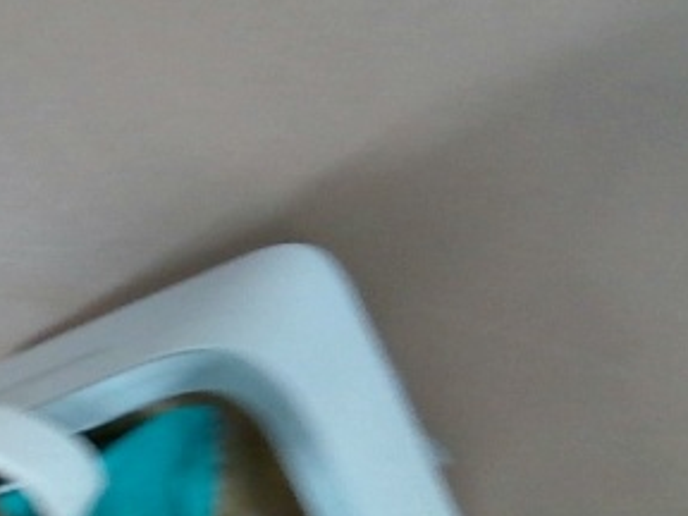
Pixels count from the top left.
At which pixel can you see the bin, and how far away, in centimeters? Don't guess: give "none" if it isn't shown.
[378, 404], 25.0 centimetres
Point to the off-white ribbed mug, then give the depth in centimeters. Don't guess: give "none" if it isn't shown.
none
